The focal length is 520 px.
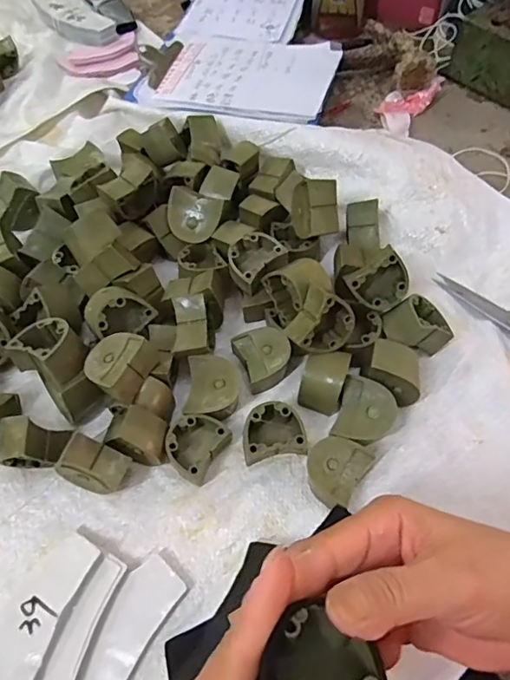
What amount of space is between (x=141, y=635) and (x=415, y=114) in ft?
1.88

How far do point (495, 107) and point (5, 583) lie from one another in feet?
2.17

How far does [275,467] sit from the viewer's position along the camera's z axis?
39.3 cm

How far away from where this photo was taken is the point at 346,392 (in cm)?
38.9

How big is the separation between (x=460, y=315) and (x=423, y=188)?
0.13 m

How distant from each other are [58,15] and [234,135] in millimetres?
344

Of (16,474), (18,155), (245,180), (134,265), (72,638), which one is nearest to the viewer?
(72,638)

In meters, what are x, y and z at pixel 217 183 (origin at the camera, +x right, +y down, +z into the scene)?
(-0.035, -0.147, 0.485)

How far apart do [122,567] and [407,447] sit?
221 millimetres

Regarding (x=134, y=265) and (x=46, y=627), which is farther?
(x=134, y=265)

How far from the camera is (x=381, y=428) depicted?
37.5 cm

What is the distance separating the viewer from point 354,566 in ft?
0.77

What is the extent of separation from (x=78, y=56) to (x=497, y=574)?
705 mm

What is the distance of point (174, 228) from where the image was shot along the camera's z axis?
1.526 feet

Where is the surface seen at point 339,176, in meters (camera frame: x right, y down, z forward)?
(0.084, -0.163, 0.514)

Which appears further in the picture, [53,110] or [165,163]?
[53,110]

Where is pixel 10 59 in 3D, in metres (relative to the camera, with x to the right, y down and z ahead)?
(-0.296, -0.340, 0.626)

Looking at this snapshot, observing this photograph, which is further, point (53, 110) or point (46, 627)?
point (53, 110)

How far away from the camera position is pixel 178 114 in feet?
1.81

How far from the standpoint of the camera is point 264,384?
409 mm

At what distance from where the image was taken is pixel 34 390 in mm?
430

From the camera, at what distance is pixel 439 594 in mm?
209

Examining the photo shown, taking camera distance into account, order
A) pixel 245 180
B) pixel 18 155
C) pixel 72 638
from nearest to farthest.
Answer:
1. pixel 72 638
2. pixel 245 180
3. pixel 18 155
